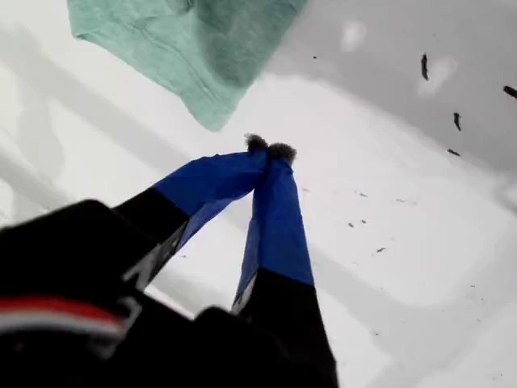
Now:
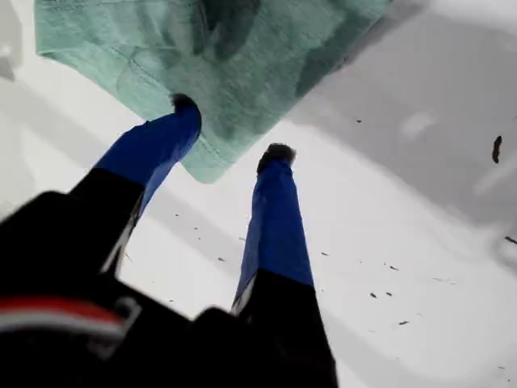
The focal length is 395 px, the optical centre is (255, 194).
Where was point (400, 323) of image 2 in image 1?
[378, 251]
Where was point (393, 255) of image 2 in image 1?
[361, 180]
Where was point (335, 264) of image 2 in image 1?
[315, 198]
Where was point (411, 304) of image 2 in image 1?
[383, 229]
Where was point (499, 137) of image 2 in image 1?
[424, 56]
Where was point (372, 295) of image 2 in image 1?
[350, 225]
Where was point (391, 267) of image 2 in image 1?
[361, 194]
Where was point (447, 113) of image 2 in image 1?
[382, 38]
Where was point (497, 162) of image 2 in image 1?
[427, 79]
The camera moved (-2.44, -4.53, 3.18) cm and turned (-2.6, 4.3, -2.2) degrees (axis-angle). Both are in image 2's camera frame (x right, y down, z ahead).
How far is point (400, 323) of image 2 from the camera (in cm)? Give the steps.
In image 1: (378, 251)
Lens distortion: small
Without the rotation = (378, 251) rotated by (2.6, -4.3, 2.2) degrees = (344, 236)
Shift in y = 236 - 323 = -87 px
Pixels from centre = 236 - 194 = 42 px
Depth = (focal length · move down - pixels from centre · move ahead) / shift = (395 · (-4.53) - 42 · 3.18) / (-87) = (-1789.35 - 133.56) / (-87) = -1922.91 / (-87) = 22.1 cm
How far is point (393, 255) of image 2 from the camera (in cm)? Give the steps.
In image 1: (361, 180)
Lens distortion: small
Without the rotation = (361, 180) rotated by (2.6, -4.3, 2.2) degrees = (331, 166)
Shift in y = 166 - 255 = -89 px
Pixels from centre = 166 - 194 = -28 px
Depth = (focal length · move down - pixels from centre · move ahead) / shift = (395 · (-4.53) - (-28) · 3.18) / (-89) = (-1789.35 - (-89.04)) / (-89) = -1700.31 / (-89) = 19.1 cm
